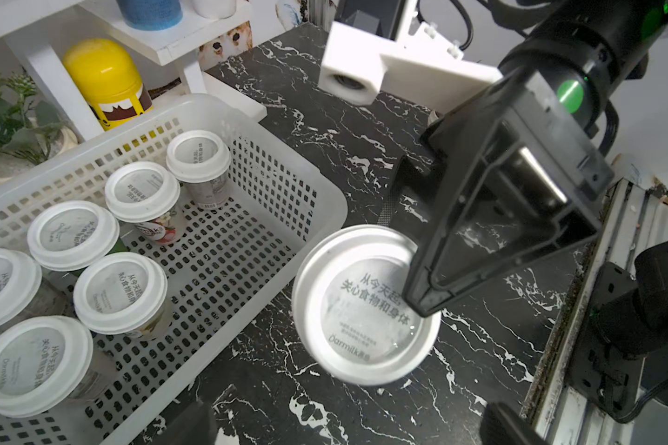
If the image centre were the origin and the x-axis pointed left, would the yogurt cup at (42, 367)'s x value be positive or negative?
Positive.
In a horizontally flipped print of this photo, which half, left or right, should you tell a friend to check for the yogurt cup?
Right.
